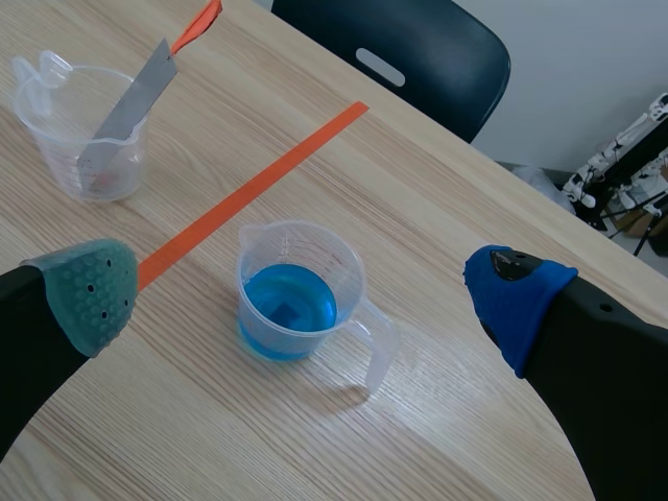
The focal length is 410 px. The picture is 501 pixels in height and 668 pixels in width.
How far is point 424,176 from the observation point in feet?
1.743

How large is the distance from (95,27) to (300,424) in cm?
51.5

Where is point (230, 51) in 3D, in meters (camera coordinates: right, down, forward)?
(-0.149, -0.265, 0.546)

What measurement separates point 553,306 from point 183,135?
44.0 cm

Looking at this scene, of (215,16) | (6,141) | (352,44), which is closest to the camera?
(215,16)

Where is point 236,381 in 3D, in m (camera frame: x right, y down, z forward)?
(-0.083, 0.106, 0.324)

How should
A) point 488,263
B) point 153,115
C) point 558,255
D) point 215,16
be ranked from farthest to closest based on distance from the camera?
point 558,255, point 153,115, point 215,16, point 488,263

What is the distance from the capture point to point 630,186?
2325 mm

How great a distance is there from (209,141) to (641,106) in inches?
81.43

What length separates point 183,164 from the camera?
422 mm

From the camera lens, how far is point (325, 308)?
13.76 inches

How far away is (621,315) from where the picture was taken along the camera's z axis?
0.238ft

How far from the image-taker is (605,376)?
0.234ft

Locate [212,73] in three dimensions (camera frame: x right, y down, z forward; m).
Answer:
(-0.162, -0.220, 0.512)

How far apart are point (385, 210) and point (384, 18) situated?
0.426m

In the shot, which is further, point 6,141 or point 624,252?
point 624,252

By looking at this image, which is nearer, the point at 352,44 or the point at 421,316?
the point at 421,316

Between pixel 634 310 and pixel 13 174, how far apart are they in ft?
2.315

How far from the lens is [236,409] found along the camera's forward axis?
313 millimetres

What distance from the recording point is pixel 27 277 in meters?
0.077

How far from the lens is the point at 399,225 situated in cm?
47.2

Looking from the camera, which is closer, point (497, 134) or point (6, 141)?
point (6, 141)

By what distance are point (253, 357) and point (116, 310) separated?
25.2 centimetres
